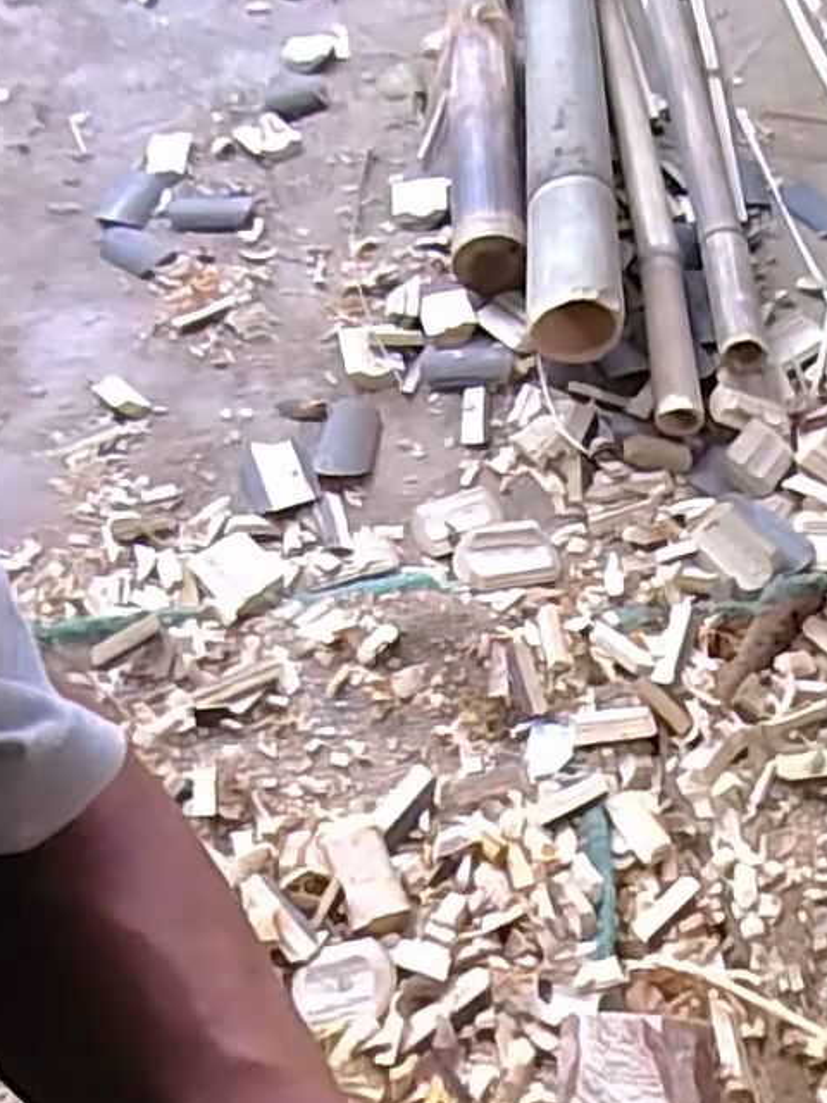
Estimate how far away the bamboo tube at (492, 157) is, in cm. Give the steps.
Edges: (481, 20), (488, 296)
Real size ≈ 24.1 cm
Size in the image = √((488 - 481)² + (296 - 20)²) = 276 px
Focal length ≈ 1020 px
Distance from the camera = focal length × real size / size in the image = 1020 × 24.1 / 276 = 89.1 cm
